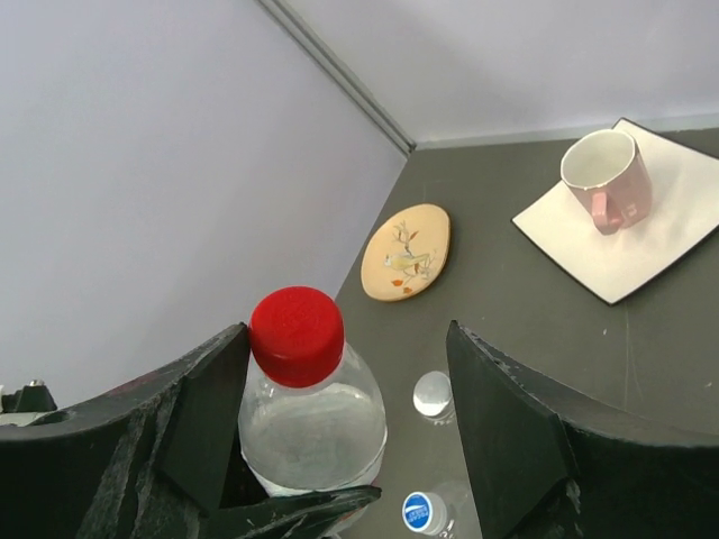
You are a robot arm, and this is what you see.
The camera sees the surface at [244, 98] at a depth of 0.786 m.
Depth-wise, of the surface at [202, 357] and the surface at [544, 515], the nearer is the surface at [544, 515].
The surface at [716, 341] is at a depth of 0.450 m.
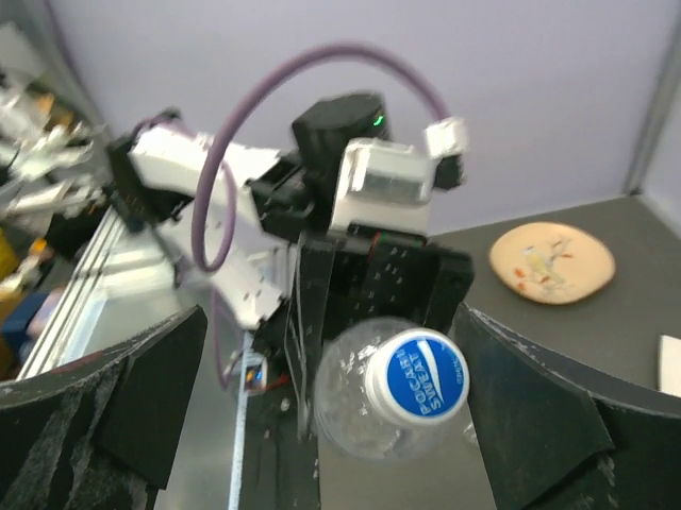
The camera sees the surface at [298, 306] at a depth of 0.250 m.
Depth-wise, of the surface at [279, 308] and the surface at [520, 183], the nearer is the surface at [279, 308].
The surface at [33, 245] is at a depth of 2.501 m.
